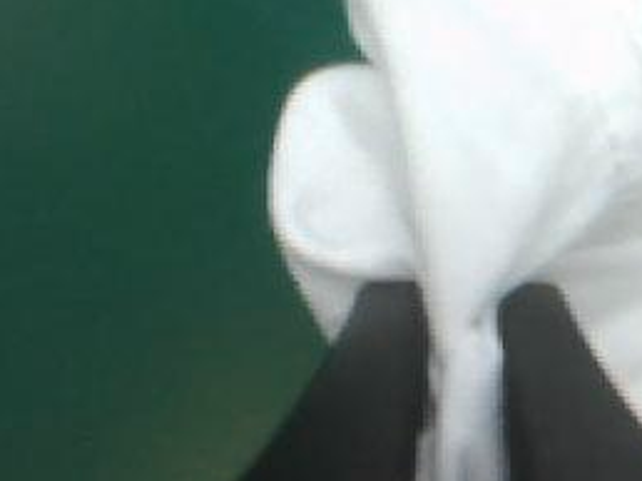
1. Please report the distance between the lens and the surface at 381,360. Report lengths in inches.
4.0 in.
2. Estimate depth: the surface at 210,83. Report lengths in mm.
267 mm.
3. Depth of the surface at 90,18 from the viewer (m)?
0.273 m.
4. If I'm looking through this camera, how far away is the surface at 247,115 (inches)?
10.5 in.
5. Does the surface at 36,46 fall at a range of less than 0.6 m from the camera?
Yep.
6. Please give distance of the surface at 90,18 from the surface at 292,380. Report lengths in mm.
90 mm.
